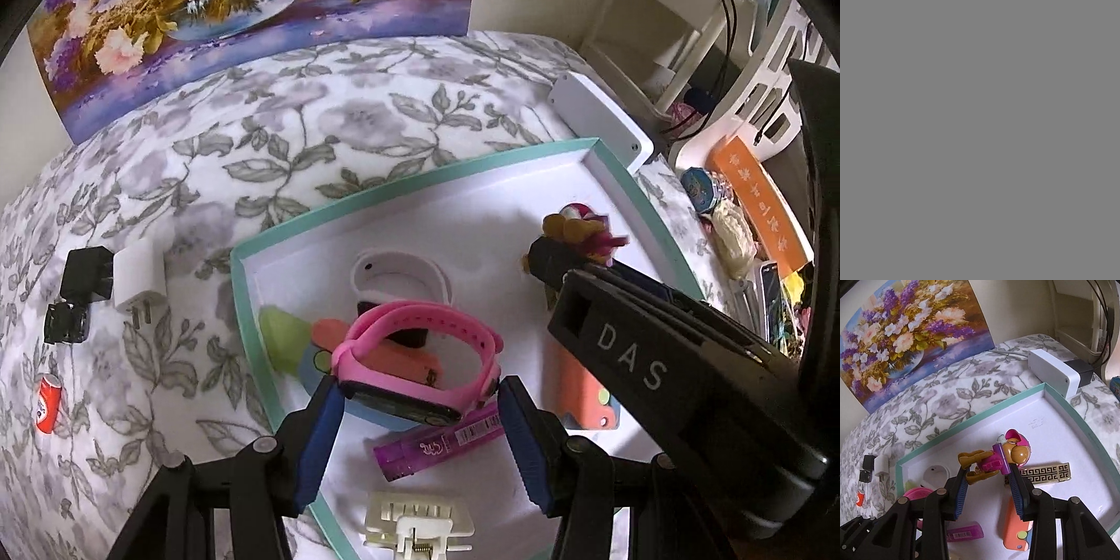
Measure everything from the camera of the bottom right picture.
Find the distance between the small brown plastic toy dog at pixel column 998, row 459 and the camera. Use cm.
approximately 9.9 cm
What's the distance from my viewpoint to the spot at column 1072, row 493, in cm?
approximately 11.2 cm
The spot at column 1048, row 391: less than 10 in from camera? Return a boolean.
true
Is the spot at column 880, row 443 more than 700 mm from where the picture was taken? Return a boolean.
false
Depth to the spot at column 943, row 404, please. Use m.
approximately 0.277 m
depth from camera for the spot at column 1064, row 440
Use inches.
approximately 6.0 in
